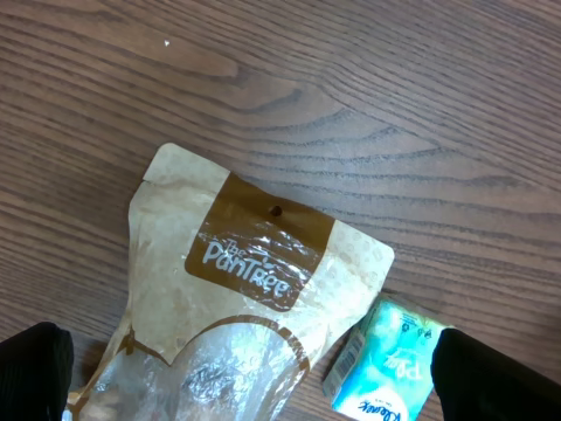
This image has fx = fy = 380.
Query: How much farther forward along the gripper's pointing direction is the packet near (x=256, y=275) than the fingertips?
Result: The forward distance from the fingertips along the tool axis to the packet near (x=256, y=275) is 109mm.
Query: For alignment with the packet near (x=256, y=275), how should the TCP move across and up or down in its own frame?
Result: In the gripper's frame, pointing the fingers straight at the packet near (x=256, y=275) calls for a shift of 5mm to the right and 56mm down.
